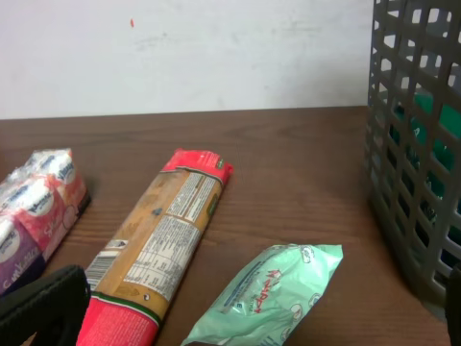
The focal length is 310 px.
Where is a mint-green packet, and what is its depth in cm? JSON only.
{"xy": [272, 293], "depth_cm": 22.4}
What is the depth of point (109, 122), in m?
0.604
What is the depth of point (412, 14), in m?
0.208
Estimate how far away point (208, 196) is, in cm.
35.8
